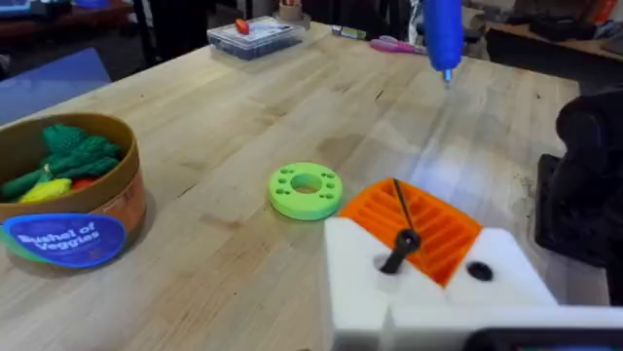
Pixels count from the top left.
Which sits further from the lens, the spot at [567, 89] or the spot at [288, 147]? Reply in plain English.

The farther one is the spot at [567, 89].

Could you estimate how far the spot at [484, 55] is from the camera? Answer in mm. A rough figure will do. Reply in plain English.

Estimated at 1403 mm.

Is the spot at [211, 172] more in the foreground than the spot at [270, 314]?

nope

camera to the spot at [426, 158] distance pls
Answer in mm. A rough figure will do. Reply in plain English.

Its depth is about 514 mm.

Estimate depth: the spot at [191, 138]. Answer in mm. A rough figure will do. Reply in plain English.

513 mm.

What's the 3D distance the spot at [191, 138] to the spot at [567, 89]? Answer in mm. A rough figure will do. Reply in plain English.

Just about 763 mm.

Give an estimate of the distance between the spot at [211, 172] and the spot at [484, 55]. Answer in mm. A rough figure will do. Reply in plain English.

The distance is about 1340 mm.

